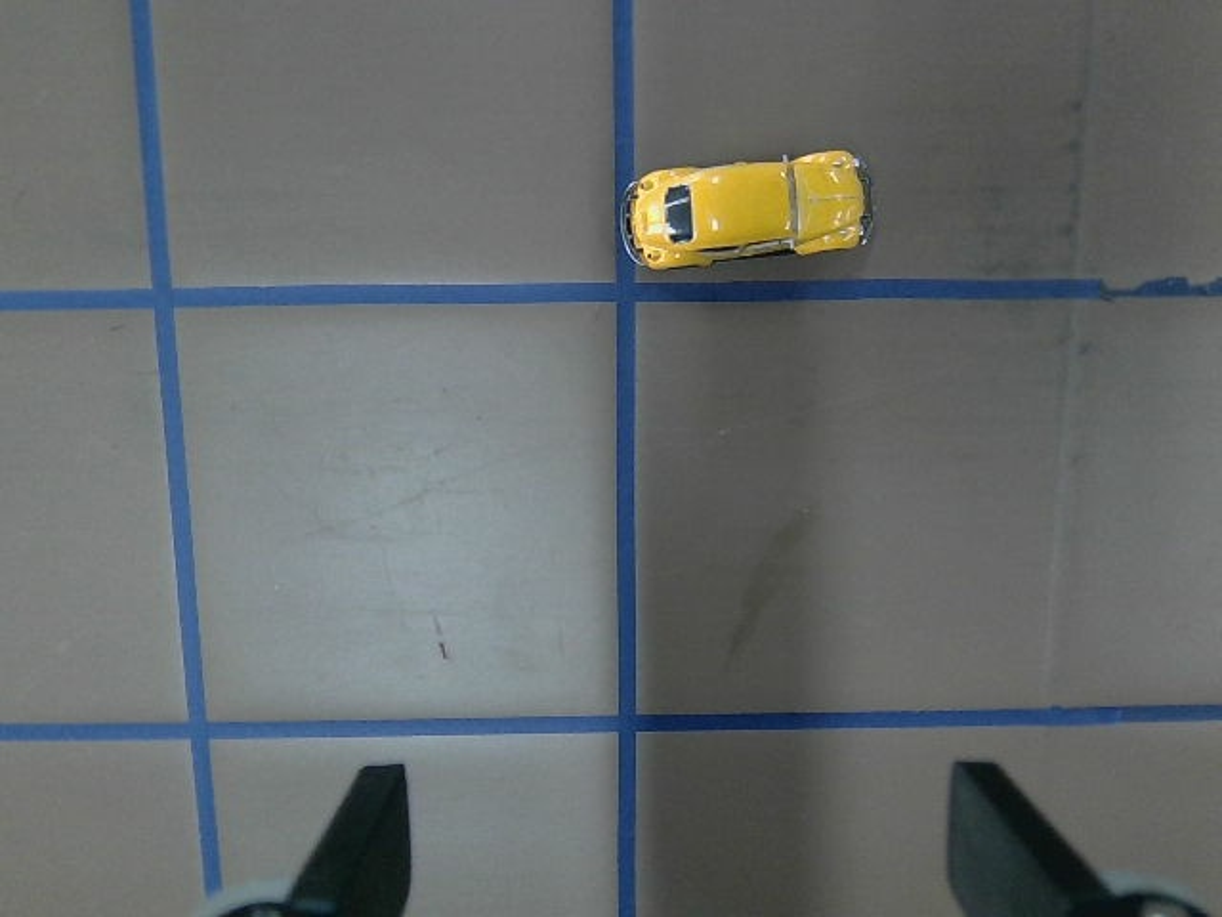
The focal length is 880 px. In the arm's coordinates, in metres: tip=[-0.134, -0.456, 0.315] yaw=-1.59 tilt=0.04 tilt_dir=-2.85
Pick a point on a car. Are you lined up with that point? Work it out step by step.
Car: at (684, 218)
Going straight down, the gripper lands at: (631, 480)
Error right in the image ≈ 0.025 m
Error up in the image ≈ 0.134 m
Image right, in the arm's axes = (cos(yaw), sin(yaw)) = (cos(-1.59), sin(-1.59)) = (-0.019, -1.000)
Image up, in the arm's axes = (-sin(yaw), cos(yaw)) = (1.000, -0.019)
Move = error right × image right + error up × image up = 0.025 × (-0.019, -1.000) + 0.134 × (1.000, -0.019) = (0.134, -0.028) m
Goal = tip + move = (-0.134, -0.456) + (0.134, -0.028) = (0.000, -0.484) m
Length of the move = √(0.134² + (-0.028)²) = 0.137 m
Lined up (within 0.02 m)? 0.137 ≥ 0.02, so no
